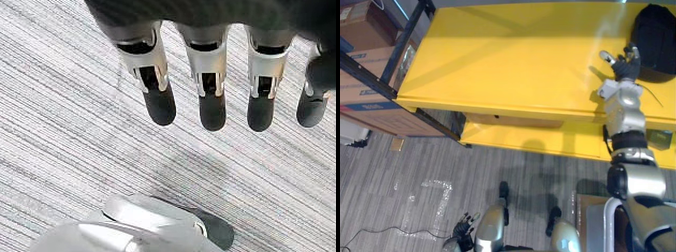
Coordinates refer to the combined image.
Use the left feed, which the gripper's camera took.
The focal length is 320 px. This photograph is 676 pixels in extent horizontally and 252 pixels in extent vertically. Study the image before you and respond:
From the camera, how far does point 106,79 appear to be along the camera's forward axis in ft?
1.980

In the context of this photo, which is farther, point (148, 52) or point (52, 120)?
point (52, 120)

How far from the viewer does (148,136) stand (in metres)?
0.586

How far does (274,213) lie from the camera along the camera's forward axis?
1.850 ft

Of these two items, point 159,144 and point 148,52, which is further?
point 159,144

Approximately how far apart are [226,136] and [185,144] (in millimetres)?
76

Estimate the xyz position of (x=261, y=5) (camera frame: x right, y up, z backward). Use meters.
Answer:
(0.023, 0.030, -0.082)

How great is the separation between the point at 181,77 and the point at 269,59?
18.26 inches

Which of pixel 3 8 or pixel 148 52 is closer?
pixel 148 52

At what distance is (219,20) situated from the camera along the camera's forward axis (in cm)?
9.8

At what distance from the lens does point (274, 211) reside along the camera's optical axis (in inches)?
22.23

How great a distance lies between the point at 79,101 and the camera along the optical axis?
594 millimetres

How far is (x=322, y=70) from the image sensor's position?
6.2 centimetres

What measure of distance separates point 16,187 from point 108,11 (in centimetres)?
52.2

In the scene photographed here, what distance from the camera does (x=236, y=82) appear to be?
61.4cm

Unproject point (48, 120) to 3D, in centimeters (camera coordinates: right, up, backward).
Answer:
(-18.3, 0.4, -58.6)

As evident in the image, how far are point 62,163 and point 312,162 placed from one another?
1.458 ft

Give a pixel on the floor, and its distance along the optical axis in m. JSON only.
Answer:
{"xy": [1, 124], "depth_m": 0.582}
